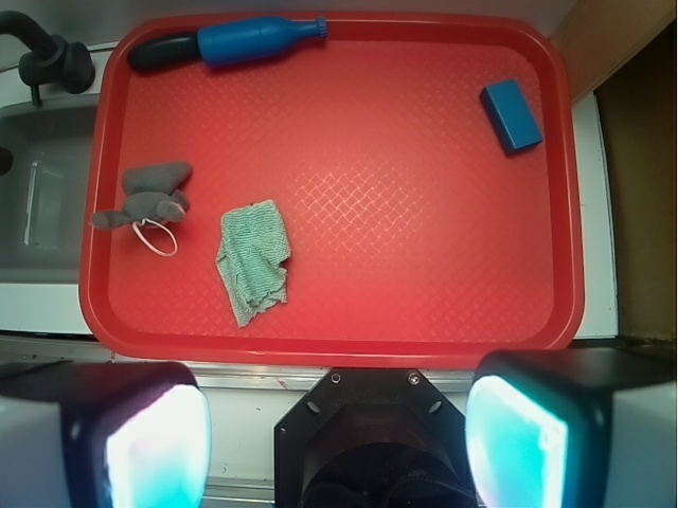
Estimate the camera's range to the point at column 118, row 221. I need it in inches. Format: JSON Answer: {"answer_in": 9.9}
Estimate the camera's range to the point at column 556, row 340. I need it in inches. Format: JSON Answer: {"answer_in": 10.5}
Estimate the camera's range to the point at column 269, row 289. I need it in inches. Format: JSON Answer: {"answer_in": 11.2}
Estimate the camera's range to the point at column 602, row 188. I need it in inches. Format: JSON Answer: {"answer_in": 11.6}
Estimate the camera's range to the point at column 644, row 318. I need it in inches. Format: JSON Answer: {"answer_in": 10.2}
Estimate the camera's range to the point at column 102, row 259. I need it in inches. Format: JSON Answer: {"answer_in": 11.6}
